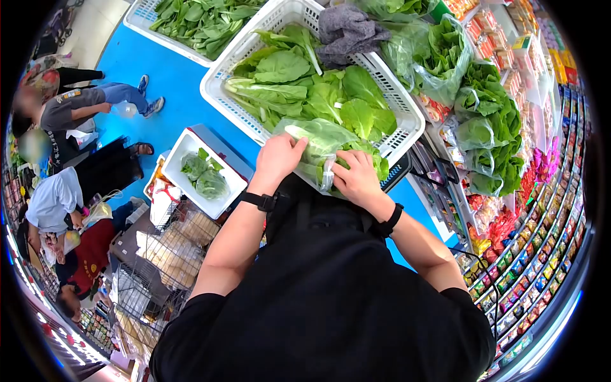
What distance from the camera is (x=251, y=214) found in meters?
0.39

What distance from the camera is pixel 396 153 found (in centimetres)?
58.3

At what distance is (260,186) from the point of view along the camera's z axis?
0.41 meters

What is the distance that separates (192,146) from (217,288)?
122.7 cm

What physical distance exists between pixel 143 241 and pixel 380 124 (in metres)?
1.33

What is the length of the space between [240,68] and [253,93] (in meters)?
0.12

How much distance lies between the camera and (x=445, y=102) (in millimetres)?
488

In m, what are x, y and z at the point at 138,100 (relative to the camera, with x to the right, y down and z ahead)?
(-1.275, -0.650, 1.033)

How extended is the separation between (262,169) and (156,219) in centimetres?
139.6

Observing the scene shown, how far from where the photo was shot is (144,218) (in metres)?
1.31

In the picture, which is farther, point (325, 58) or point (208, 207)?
point (208, 207)

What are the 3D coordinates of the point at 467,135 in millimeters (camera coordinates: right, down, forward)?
(564, -160, 463)

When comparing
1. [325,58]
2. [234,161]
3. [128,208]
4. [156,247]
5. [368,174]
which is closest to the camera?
[368,174]

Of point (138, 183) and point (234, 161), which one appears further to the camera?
point (138, 183)

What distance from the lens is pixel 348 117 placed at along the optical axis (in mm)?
625

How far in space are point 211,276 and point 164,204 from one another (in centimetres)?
123.3

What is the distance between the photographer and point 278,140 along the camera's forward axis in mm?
443

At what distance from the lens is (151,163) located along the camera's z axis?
1.46 m

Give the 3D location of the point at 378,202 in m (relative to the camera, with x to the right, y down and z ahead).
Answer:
(0.185, 0.045, 0.438)

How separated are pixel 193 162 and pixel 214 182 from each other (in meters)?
0.21

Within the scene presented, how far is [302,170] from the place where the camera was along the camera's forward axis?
1.657 feet

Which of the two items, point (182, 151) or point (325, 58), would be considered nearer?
point (325, 58)

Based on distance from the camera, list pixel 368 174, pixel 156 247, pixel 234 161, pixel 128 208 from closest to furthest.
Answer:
pixel 368 174
pixel 156 247
pixel 234 161
pixel 128 208
